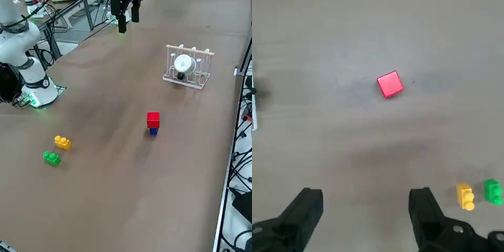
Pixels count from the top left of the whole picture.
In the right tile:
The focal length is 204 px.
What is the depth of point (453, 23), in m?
0.552
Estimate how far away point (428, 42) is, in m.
0.557
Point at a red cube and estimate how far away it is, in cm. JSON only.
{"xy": [390, 84], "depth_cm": 46.3}
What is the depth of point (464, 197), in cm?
59.8
